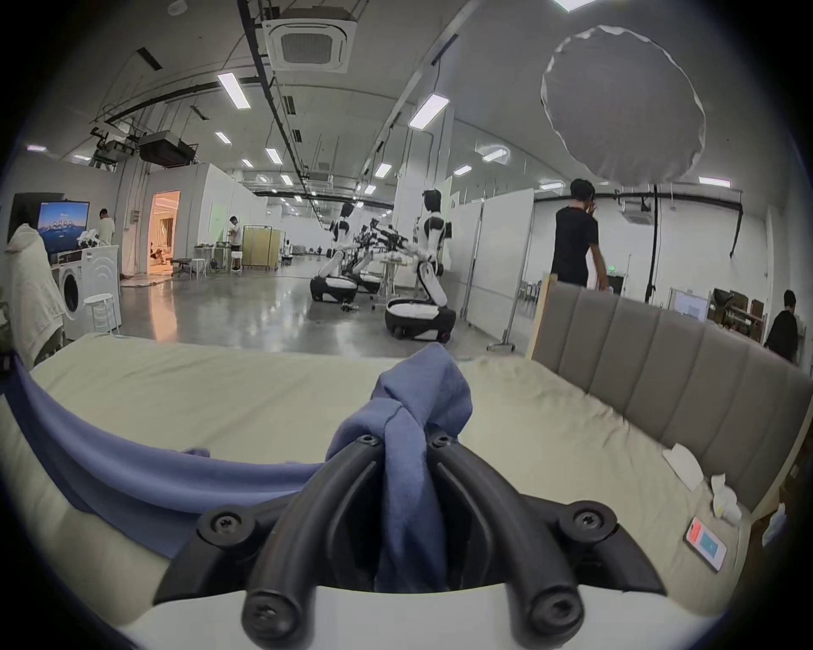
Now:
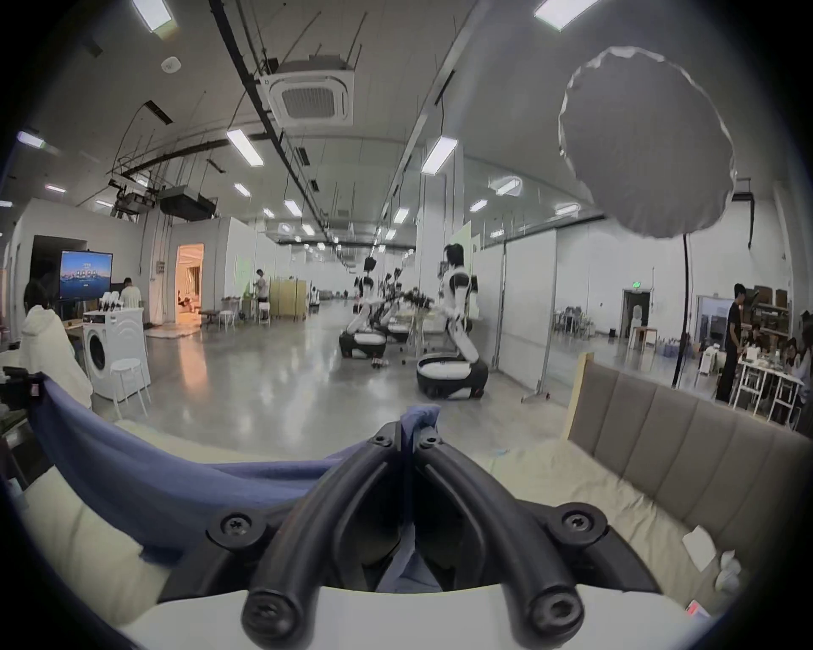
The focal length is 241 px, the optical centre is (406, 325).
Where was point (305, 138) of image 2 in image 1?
[295, 86]
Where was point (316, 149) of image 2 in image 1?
[305, 98]
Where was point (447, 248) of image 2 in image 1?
[425, 193]
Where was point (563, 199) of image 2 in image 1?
[549, 174]
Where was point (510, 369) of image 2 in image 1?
[478, 320]
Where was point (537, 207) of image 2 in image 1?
[521, 178]
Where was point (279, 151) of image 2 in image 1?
[268, 96]
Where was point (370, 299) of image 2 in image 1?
[344, 243]
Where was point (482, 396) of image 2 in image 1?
[448, 340]
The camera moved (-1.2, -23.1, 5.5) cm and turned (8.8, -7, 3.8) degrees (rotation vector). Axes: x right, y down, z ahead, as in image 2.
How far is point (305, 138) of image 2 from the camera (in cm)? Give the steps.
Match in image 1: (295, 86)
Lens distortion: too large to triangulate
Depth ~ 491.8 cm
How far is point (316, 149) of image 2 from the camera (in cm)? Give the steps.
Match in image 1: (305, 98)
Lens distortion: too large to triangulate
Depth ~ 549.3 cm
